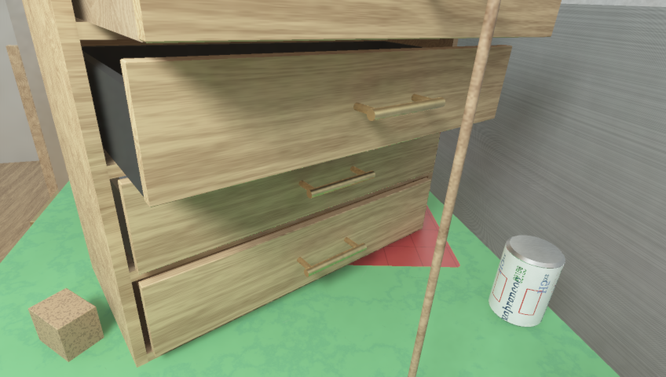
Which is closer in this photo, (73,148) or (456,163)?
(456,163)

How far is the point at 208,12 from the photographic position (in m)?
0.212

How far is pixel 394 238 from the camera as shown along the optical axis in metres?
0.686

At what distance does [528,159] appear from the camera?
98.9 cm

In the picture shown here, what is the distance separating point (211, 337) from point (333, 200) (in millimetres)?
237

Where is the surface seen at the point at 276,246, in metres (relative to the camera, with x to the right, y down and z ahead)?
(-0.073, 0.075, 0.503)

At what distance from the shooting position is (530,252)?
0.513 metres

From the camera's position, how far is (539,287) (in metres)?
0.505

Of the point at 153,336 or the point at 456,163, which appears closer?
the point at 456,163

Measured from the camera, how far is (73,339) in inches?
17.49

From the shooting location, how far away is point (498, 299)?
54.7 cm

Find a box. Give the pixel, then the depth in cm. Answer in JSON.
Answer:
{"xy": [67, 323], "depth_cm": 43.3}

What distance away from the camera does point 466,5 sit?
35.7 centimetres

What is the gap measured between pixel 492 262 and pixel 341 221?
29.6 cm

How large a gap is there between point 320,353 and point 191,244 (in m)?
0.209

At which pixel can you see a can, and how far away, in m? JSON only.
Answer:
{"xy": [525, 280], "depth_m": 0.507}

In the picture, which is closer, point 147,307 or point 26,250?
point 147,307

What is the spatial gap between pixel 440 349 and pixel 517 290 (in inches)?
5.19

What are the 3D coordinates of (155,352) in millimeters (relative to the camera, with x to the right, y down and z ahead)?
(-202, 187, 441)
